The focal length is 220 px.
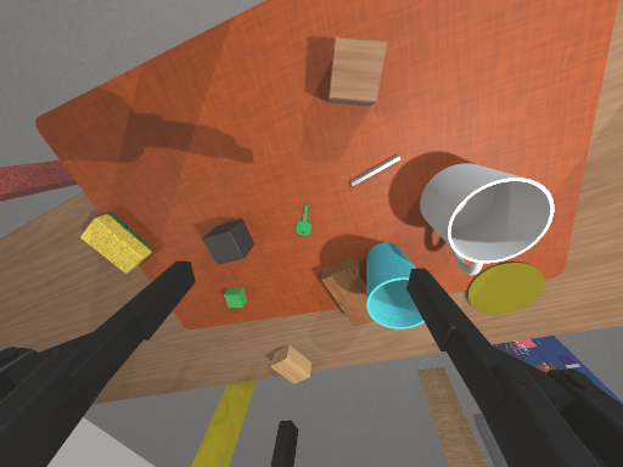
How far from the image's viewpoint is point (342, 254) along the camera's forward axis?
34.9 cm

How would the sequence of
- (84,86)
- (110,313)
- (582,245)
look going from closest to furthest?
(582,245) < (110,313) < (84,86)

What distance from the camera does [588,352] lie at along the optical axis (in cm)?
155.5

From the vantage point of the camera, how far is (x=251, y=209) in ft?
1.09

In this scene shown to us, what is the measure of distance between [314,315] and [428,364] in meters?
1.92

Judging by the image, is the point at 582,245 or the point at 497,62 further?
the point at 582,245

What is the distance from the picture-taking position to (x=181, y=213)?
349mm

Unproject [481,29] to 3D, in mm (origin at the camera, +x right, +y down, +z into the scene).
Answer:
(169, -204, 217)

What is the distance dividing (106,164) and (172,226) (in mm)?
125

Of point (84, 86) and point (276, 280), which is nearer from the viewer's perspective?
point (276, 280)

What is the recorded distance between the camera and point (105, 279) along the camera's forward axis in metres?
0.44

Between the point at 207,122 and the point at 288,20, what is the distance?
5.84 inches

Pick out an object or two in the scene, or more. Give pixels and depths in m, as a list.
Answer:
- cup [393, 294]: 0.309 m
- cube [357, 71]: 0.204 m
- block [348, 288]: 0.337 m
- key [303, 224]: 0.329 m
- mug [487, 214]: 0.286 m

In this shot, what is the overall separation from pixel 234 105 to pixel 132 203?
9.37 inches

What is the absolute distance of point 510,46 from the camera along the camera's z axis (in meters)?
0.22

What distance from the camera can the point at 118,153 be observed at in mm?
316

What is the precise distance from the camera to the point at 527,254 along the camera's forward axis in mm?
314

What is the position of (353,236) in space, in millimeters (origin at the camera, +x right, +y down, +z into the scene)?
(64, 5, 332)
